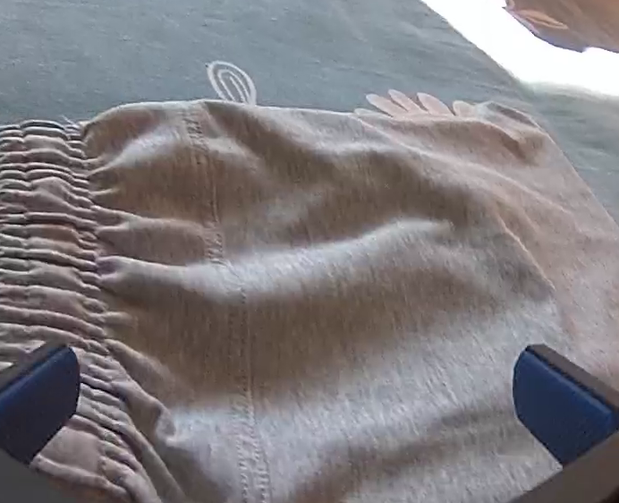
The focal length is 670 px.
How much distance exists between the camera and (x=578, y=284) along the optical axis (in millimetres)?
308

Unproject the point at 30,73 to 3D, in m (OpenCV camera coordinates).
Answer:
(-0.155, -0.096, 0.337)

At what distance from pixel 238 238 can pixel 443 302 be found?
0.286ft

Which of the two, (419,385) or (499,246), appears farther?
(499,246)

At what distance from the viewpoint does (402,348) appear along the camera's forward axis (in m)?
0.25

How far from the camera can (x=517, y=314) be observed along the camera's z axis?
0.903 feet

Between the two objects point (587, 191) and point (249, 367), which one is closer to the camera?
point (249, 367)

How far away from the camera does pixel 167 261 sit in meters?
0.24

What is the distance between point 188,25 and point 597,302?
12.19 inches

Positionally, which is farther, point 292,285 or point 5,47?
point 5,47

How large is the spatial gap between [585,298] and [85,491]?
0.793 feet

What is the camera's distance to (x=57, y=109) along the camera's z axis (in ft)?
1.06

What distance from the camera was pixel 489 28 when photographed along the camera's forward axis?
594 millimetres

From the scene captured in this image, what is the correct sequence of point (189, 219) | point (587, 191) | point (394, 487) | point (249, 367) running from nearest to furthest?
point (394, 487) < point (249, 367) < point (189, 219) < point (587, 191)

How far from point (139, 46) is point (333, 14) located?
0.616 ft

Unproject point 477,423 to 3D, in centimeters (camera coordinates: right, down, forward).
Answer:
(5.8, 6.1, 22.3)

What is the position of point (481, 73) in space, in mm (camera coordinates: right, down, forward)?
(142, -143, 518)

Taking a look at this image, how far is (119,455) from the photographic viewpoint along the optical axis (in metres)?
0.17

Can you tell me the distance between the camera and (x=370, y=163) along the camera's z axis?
11.88 inches

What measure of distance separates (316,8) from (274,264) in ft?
1.07

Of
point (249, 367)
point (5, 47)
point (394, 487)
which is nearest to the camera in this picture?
point (394, 487)

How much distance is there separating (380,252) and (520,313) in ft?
0.22

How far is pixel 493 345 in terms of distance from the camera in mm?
259
